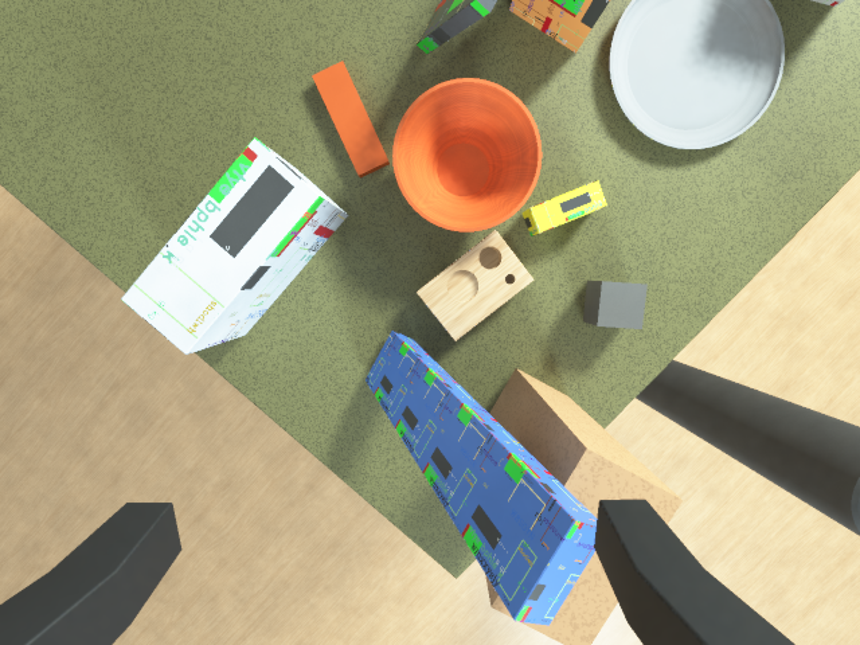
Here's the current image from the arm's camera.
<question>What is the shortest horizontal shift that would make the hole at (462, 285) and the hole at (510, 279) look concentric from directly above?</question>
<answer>3.7cm</answer>
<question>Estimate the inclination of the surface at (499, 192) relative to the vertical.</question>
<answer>34°</answer>
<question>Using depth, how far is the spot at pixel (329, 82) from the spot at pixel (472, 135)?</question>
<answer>11.8cm</answer>
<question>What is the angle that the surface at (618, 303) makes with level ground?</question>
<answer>0°</answer>
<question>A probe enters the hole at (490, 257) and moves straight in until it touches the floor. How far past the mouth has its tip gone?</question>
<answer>1.6cm</answer>
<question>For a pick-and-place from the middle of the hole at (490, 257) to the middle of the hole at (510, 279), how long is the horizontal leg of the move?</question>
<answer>2.3cm</answer>
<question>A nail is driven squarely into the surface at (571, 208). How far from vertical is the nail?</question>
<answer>0°</answer>
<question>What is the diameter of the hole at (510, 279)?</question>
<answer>0.8cm</answer>
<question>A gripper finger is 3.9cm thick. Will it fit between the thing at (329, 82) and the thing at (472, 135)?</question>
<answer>No</answer>
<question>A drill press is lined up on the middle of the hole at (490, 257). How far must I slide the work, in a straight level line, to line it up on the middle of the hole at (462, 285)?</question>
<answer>3.0cm</answer>
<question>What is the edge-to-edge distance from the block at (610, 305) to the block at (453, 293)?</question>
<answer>4.9cm</answer>
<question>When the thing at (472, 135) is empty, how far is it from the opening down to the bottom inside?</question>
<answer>4.4cm</answer>
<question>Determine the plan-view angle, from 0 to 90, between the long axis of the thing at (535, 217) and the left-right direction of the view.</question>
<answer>22°</answer>
